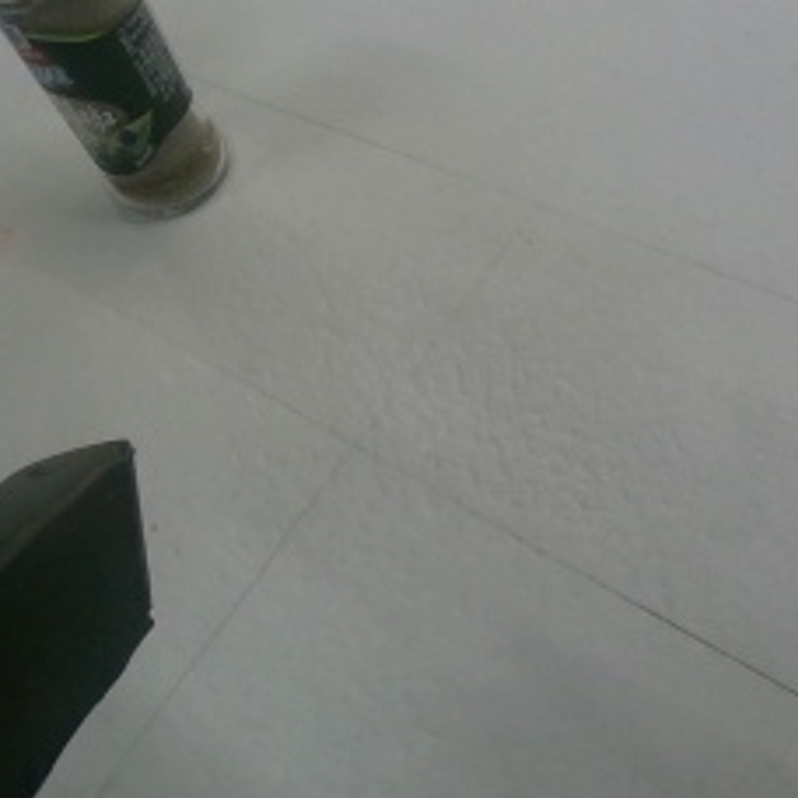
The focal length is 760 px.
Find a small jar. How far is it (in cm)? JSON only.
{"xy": [89, 43], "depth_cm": 19.3}
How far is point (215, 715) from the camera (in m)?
0.169
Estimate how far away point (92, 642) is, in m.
0.078
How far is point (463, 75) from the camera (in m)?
0.259
